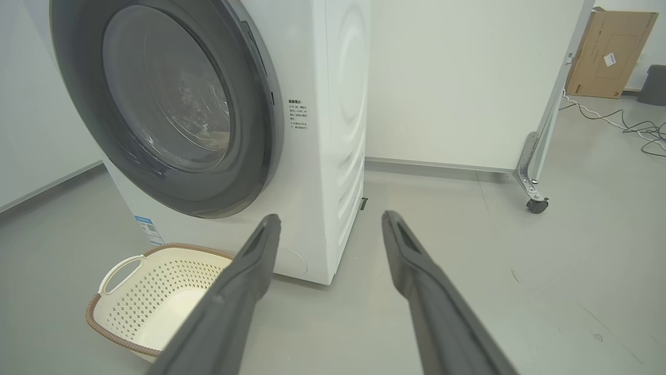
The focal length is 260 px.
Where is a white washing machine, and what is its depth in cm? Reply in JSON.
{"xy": [253, 63], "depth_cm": 35.9}
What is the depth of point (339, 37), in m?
0.435
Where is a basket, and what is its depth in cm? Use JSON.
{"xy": [137, 313], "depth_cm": 57.7}
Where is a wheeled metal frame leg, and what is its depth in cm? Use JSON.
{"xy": [537, 203], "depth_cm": 88.8}
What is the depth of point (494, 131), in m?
0.976
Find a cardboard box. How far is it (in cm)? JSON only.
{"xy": [616, 34], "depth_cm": 184.4}
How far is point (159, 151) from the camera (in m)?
0.571
